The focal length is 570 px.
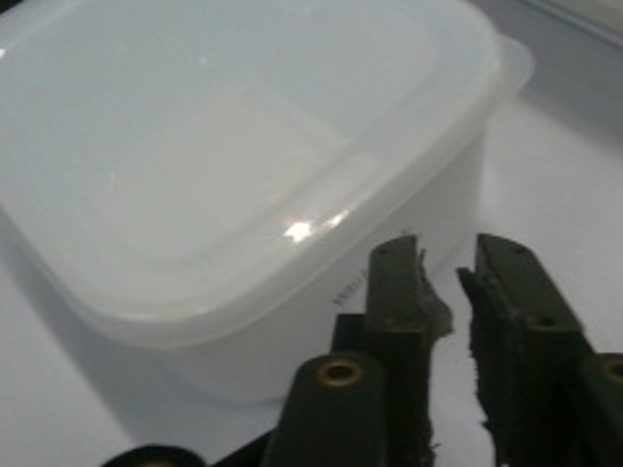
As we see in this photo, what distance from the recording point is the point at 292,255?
118 mm

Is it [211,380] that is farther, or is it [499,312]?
[211,380]

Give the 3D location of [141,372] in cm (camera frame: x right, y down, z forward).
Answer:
(-4.9, 4.1, 17.4)

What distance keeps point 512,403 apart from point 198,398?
0.11 meters

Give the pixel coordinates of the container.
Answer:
[211, 136]

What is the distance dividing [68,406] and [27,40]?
0.10 meters

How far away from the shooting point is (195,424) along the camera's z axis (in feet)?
0.53

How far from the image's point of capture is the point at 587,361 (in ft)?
0.22

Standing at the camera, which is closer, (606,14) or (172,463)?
(172,463)

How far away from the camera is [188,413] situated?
164 mm

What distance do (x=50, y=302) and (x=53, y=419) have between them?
0.04 m

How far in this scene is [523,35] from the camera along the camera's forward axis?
220 millimetres

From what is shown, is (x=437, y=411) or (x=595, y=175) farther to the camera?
(x=595, y=175)

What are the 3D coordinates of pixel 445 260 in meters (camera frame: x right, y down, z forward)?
(0.042, 0.009, 0.172)

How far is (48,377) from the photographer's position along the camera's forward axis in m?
0.18

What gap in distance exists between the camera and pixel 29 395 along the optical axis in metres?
0.18

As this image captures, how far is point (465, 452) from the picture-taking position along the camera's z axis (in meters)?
0.14

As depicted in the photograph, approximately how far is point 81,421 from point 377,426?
0.444 ft
